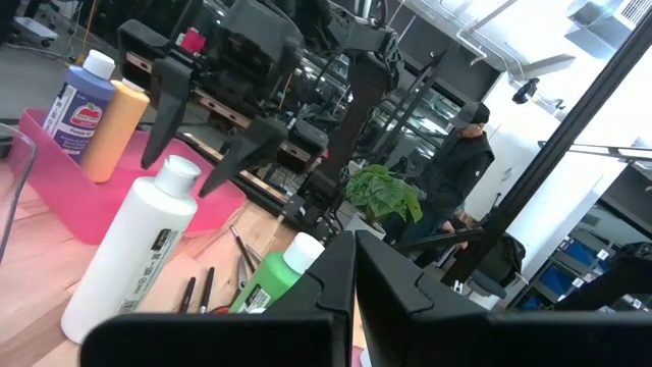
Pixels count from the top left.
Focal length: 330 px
The horizontal direction the green bottle near (283, 265) must move in the image to reach the pink tray near (85, 202) is left.
The green bottle near (283, 265), when compared with the white bottle near (157, 210) in the photo, sits on the right.
The way the pink tray near (85, 202) must go, vertically in the frame, to land at the green bottle near (283, 265) is down.
